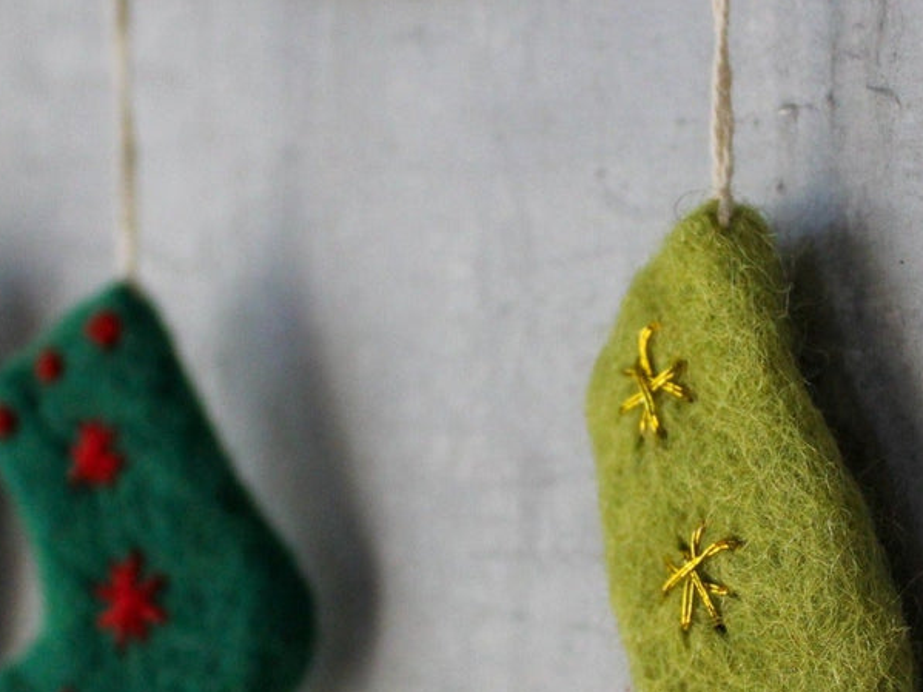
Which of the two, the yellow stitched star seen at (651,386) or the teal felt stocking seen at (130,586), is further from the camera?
the teal felt stocking
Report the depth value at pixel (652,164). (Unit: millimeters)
300 mm
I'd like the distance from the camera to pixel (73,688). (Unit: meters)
0.341 m
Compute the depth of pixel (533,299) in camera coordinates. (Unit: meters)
0.316 m
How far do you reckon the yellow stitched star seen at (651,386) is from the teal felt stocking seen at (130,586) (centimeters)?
9.1 cm
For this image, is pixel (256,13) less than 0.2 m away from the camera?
nope
